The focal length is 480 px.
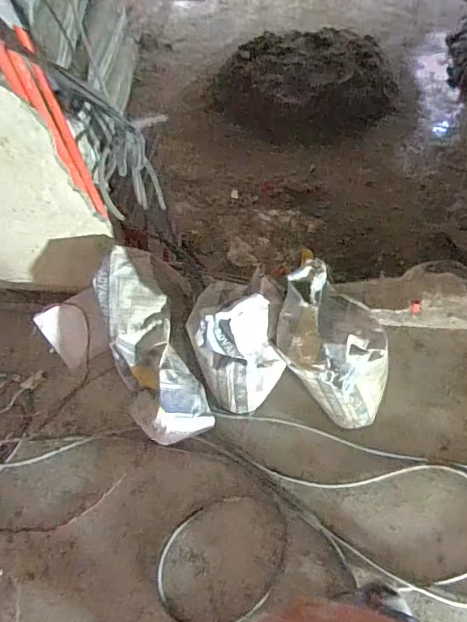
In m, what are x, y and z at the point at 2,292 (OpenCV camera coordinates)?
(-0.779, -0.053, 1.718)

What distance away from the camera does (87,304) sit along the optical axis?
5.381 ft

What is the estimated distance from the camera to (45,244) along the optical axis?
4.942ft

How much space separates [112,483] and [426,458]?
3.149 feet

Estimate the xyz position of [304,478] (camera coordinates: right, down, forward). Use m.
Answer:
(0.222, 0.520, 1.423)

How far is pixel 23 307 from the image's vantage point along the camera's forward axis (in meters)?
1.731

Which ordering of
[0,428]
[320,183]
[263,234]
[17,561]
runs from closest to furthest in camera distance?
[17,561] < [0,428] < [263,234] < [320,183]

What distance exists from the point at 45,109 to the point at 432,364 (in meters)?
1.287

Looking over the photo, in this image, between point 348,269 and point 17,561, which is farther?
point 348,269

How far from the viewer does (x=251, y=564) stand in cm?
128.7

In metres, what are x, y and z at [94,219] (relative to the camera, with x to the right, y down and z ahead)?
(-0.378, -0.247, 1.393)

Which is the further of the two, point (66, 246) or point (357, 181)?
point (357, 181)

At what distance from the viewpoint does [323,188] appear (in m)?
2.685

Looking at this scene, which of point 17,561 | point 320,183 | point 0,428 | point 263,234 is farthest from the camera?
point 320,183

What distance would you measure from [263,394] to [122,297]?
0.502 m

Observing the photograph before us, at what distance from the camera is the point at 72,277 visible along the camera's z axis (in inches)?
64.70

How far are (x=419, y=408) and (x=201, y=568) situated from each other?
81.7cm

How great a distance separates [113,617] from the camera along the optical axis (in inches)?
48.84

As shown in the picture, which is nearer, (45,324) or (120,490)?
(120,490)

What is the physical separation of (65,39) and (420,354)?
134.5 centimetres

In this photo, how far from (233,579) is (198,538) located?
0.151m

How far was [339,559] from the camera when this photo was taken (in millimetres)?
1237

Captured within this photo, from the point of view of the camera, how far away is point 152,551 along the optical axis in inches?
52.03
